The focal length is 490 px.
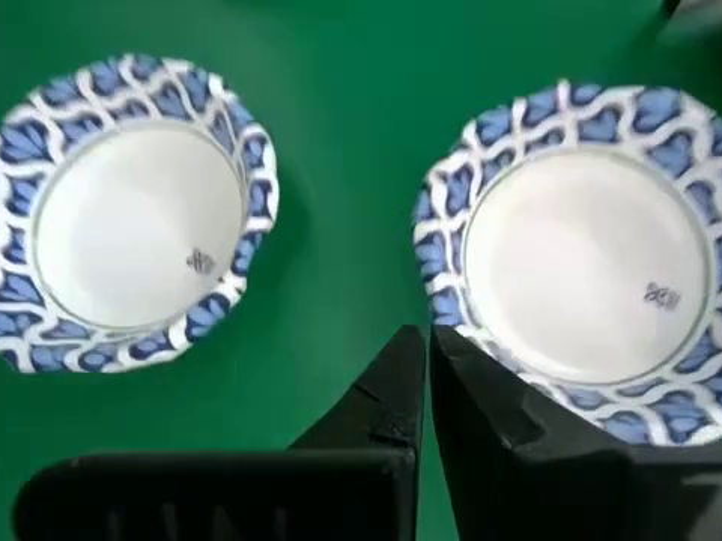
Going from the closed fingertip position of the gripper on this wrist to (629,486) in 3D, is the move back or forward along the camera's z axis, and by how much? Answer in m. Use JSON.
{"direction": "back", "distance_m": 0.072}

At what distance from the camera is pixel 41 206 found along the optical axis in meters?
0.30

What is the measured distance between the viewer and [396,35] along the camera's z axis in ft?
1.06

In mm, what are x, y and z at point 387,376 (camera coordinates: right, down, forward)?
(4, 17, 79)

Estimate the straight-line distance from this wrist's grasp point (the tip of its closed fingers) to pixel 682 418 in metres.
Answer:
0.16

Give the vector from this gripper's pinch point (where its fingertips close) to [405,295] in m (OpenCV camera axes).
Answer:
(0.009, -0.005, 0.166)

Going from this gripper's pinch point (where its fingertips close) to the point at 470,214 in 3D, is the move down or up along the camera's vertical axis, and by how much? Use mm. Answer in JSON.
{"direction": "up", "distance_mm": 50}

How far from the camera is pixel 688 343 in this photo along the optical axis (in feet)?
0.78

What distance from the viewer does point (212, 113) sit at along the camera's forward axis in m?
0.28

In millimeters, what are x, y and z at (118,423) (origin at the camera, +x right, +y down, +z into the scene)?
(-135, 85, 279)

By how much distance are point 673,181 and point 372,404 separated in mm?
256

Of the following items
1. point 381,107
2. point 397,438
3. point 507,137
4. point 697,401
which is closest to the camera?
point 397,438

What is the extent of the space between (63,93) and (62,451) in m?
0.20

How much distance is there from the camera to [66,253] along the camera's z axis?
30.2 cm

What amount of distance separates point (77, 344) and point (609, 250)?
28.4 cm

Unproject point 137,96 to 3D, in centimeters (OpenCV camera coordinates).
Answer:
(-13.3, -10.4, 30.0)

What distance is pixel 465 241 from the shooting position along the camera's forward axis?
0.26 m

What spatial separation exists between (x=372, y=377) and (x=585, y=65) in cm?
29.6

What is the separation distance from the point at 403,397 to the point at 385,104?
26.8cm

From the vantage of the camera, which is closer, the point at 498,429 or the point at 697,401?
the point at 498,429

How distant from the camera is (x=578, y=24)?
0.30 metres

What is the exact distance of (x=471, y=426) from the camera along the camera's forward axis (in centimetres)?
7.4

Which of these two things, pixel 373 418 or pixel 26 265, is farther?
pixel 26 265

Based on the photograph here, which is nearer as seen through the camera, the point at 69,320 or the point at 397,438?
the point at 397,438

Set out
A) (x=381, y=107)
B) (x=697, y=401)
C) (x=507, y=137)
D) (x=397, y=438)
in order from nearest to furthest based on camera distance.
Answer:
(x=397, y=438)
(x=697, y=401)
(x=507, y=137)
(x=381, y=107)

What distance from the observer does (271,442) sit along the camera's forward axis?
0.865ft

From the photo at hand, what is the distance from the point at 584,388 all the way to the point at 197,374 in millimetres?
206
